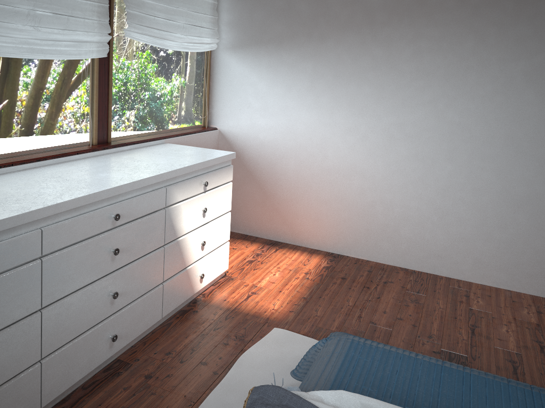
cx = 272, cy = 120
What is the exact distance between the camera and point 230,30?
4023mm

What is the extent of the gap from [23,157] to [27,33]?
647 mm

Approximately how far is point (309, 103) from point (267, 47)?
599 mm

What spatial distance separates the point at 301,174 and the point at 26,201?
2.36 meters

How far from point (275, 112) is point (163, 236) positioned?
1.68 metres

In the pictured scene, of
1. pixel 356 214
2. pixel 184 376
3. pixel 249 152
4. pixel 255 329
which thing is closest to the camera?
pixel 184 376

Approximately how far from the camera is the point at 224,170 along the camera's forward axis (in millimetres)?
3060

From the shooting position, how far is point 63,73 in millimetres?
2677

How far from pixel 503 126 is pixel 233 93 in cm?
214

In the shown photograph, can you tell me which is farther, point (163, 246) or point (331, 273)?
point (331, 273)

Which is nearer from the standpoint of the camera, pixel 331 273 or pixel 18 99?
pixel 18 99

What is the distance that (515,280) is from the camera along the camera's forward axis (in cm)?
326

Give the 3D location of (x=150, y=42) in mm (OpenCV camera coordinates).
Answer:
(-847, -539, 3220)

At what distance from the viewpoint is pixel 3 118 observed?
2.36 meters

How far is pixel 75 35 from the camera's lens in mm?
2580

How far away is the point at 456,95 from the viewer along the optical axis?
333 centimetres

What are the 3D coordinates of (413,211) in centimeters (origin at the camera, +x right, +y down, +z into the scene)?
(106, 69, 351)

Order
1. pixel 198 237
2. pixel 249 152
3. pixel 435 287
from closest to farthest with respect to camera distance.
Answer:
1. pixel 198 237
2. pixel 435 287
3. pixel 249 152

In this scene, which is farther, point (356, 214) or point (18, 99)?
point (356, 214)

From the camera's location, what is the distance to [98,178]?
2258 mm

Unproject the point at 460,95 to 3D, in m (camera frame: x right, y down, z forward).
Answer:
(1.34, -0.17, 3.32)

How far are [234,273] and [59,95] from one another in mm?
1686

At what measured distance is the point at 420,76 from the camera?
3422 millimetres
